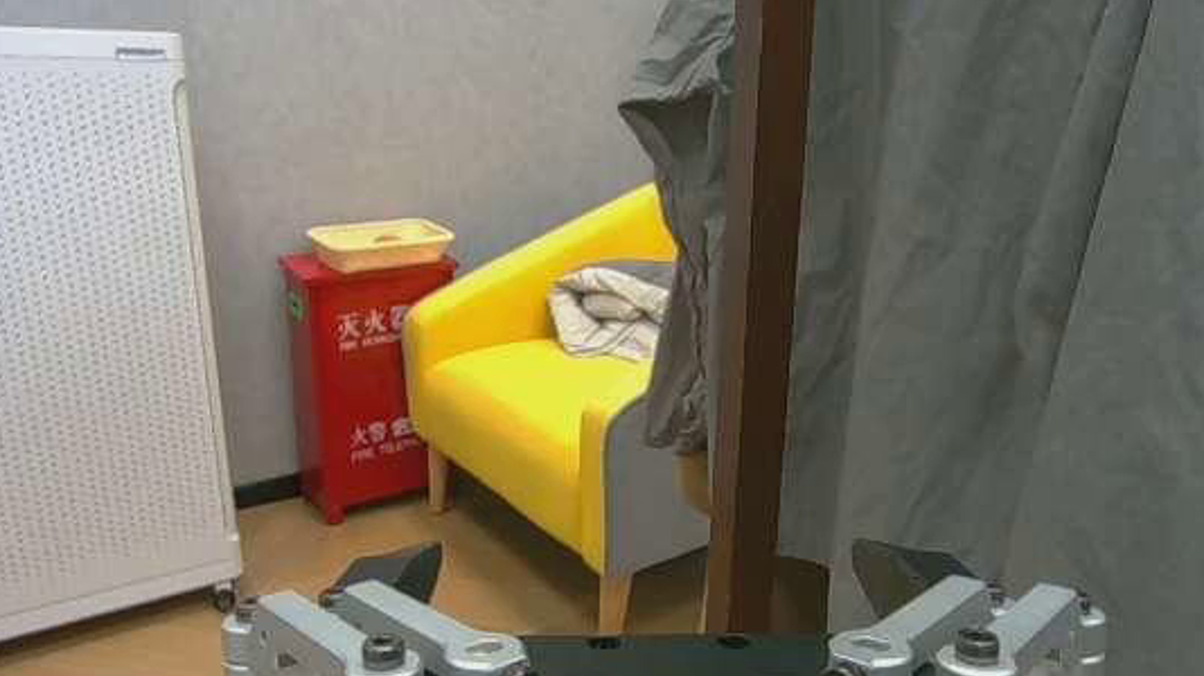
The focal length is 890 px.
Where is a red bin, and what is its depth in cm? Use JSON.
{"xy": [361, 454], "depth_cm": 196.1}
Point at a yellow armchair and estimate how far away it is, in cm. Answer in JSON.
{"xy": [542, 422], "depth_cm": 157.6}
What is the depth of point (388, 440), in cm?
199.1
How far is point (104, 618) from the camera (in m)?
1.609
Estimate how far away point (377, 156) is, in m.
2.023
